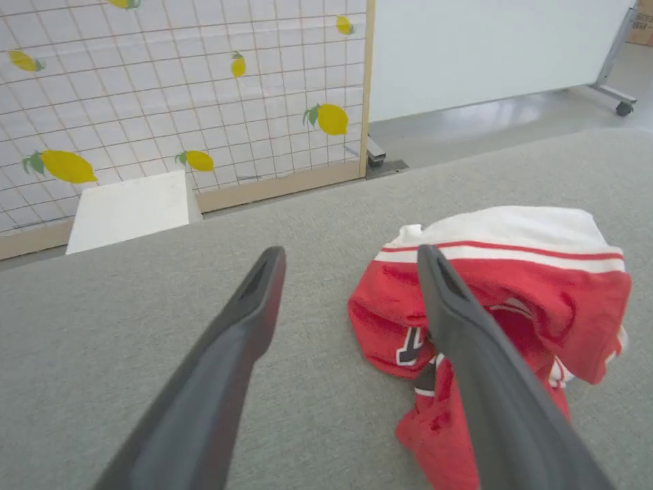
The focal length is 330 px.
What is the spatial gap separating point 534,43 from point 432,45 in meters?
0.43

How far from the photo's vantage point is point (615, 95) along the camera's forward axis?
1.29 metres

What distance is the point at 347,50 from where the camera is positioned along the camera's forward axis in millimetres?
724

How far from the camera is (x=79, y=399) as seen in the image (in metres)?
0.21

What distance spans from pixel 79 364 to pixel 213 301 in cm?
9.6

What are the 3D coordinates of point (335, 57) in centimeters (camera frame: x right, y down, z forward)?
(2.0, -42.3, 72.7)

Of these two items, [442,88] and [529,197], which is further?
[442,88]

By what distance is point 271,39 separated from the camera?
2.163ft

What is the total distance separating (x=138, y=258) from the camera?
307mm

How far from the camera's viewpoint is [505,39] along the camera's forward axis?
1037 millimetres

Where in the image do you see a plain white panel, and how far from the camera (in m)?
(481, 48), 1.034 m

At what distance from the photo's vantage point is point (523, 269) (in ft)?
0.50

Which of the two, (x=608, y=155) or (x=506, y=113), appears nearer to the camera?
(x=608, y=155)

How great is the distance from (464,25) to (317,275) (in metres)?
1.07

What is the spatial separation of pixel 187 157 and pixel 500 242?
758mm

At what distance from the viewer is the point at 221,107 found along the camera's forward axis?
72.1 centimetres

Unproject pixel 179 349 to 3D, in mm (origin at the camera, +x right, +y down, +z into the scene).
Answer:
(-102, 72, 236)
